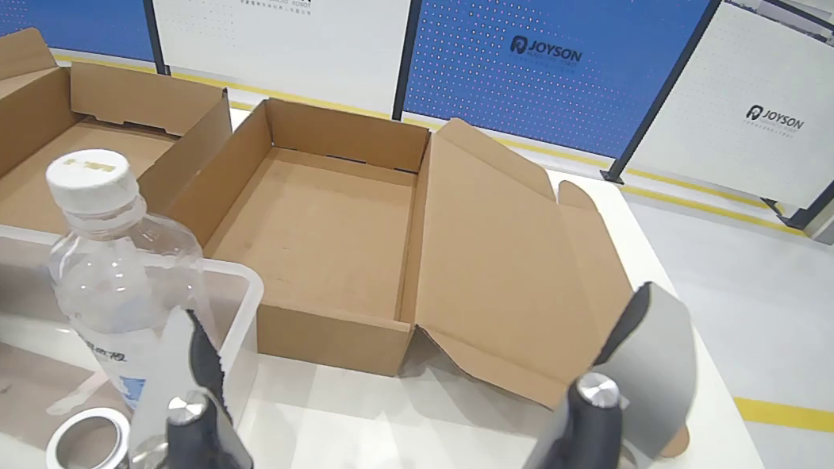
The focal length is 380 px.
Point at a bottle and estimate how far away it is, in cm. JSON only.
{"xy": [124, 265], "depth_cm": 16.3}
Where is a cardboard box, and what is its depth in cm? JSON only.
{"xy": [1, 113], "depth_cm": 38.0}
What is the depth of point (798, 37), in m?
1.736
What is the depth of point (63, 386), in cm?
26.2
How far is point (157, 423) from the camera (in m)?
0.084
